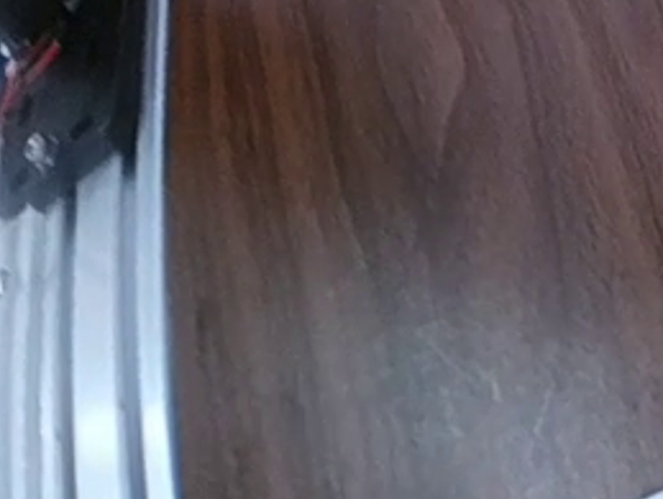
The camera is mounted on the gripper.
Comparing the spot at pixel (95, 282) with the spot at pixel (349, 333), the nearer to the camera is the spot at pixel (349, 333).
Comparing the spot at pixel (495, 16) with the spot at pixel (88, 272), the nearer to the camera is the spot at pixel (495, 16).
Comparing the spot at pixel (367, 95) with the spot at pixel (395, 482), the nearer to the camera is the spot at pixel (395, 482).
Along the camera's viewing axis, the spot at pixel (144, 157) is 26.8 cm out.
